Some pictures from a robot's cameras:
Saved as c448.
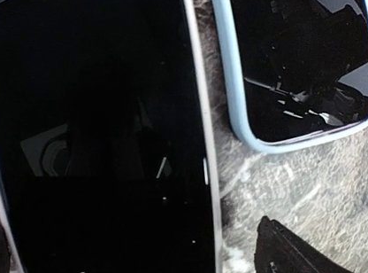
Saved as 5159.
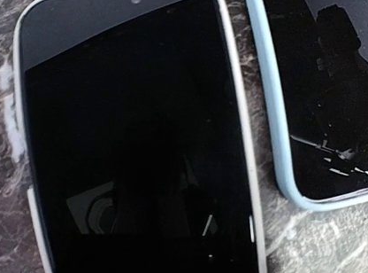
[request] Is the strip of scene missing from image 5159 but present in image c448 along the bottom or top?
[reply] bottom
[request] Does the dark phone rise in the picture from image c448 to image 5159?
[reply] no
